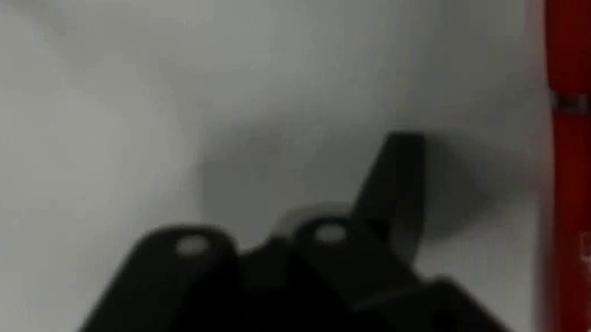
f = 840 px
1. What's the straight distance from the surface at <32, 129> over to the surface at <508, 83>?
About 91 mm, straight-line.
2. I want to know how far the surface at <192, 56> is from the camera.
It's roughly 160 mm from the lens.
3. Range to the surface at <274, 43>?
Around 158 mm.
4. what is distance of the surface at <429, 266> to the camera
173 mm or so.
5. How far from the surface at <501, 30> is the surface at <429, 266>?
Just about 51 mm.
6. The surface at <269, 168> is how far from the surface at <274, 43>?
Looks like 25 mm.
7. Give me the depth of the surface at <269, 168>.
Maybe 167 mm.
